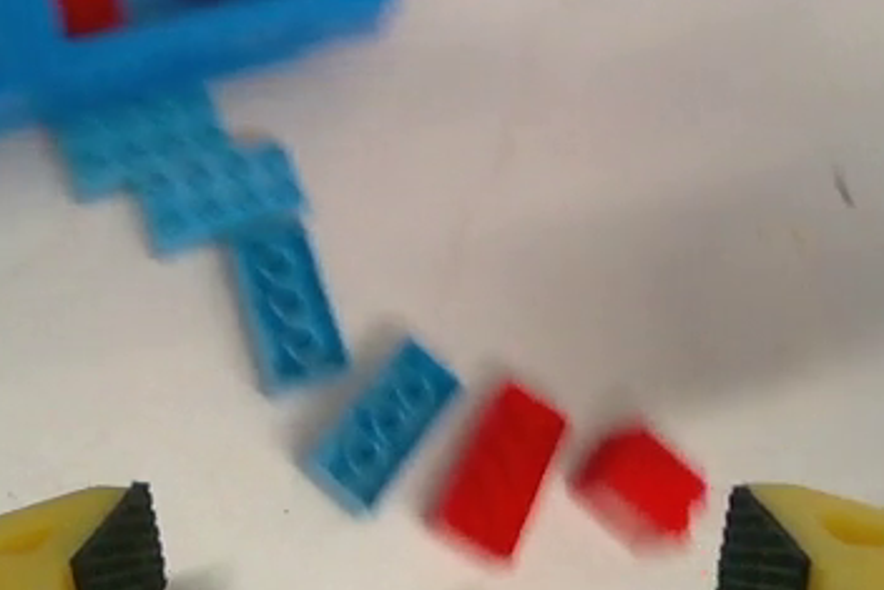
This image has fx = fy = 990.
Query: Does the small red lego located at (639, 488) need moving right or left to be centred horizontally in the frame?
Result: left
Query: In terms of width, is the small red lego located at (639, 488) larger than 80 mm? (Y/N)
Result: N
